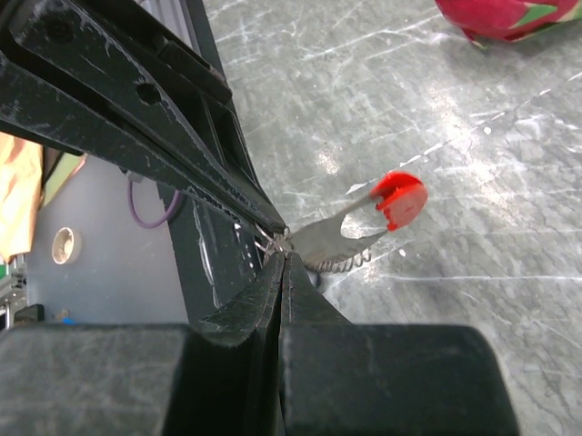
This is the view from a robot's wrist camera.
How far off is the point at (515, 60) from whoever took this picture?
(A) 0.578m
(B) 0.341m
B
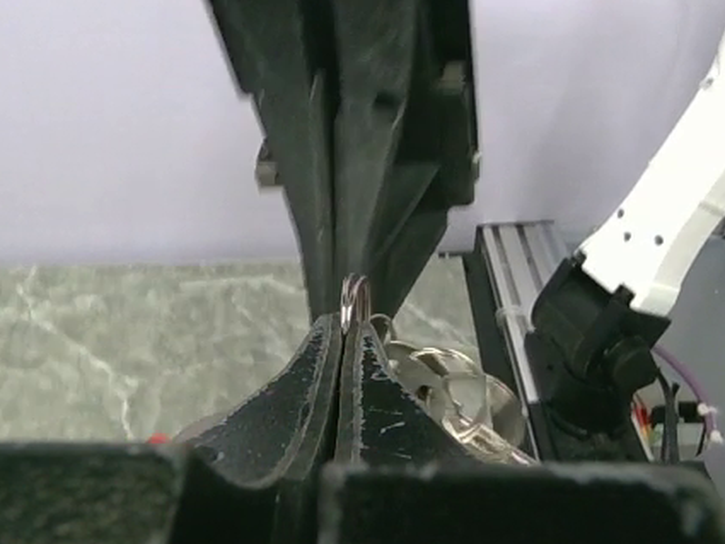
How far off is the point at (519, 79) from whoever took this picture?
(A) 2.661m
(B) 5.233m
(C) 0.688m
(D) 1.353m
C
